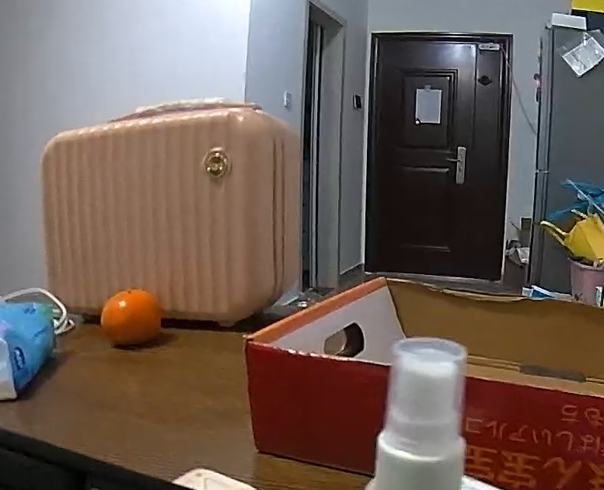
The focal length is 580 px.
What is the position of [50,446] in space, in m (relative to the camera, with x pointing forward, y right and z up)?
(0.134, -0.067, -0.048)

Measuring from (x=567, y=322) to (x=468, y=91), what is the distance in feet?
14.866

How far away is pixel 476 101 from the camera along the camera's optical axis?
460.2cm

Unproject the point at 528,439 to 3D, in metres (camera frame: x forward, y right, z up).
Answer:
(0.261, 0.113, -0.095)

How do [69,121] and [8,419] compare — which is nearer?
[8,419]

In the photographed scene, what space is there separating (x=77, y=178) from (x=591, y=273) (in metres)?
2.394

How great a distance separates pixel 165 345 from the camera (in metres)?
0.585

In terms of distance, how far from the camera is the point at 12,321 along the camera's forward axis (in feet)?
1.599

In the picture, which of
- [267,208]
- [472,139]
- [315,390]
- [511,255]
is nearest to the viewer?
[315,390]

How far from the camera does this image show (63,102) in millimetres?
3275

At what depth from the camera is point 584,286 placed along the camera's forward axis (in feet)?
8.291

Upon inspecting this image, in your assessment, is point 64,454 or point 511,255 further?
point 511,255

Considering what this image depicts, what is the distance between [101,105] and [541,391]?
3.324 m

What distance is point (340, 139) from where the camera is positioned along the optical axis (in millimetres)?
4428

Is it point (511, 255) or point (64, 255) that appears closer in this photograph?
point (64, 255)

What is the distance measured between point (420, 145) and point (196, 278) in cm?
440.2

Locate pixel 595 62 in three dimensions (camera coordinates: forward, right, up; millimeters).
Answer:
(2708, 1478, 1056)

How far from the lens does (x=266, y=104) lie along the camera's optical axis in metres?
3.156

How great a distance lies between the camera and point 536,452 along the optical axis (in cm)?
26.0

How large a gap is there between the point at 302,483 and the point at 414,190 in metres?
4.676

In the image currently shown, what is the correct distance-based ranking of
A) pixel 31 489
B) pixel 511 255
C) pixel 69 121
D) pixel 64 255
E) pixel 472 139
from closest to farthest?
pixel 31 489
pixel 64 255
pixel 69 121
pixel 511 255
pixel 472 139

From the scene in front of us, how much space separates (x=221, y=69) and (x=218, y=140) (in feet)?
8.139

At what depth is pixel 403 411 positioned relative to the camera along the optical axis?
13.0cm
